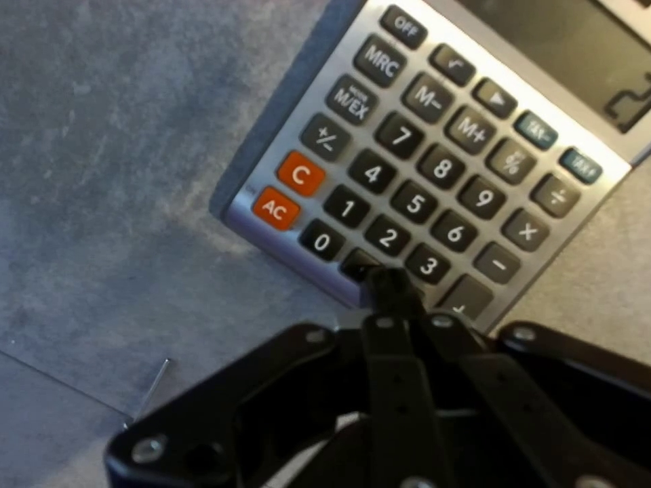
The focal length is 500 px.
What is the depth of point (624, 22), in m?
0.149
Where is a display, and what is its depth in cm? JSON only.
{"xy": [597, 61], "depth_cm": 15.4}
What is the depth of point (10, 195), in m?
0.179
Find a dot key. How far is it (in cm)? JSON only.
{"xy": [358, 263], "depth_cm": 17.2}
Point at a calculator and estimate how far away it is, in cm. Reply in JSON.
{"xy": [291, 224], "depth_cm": 16.9}
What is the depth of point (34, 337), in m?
0.191
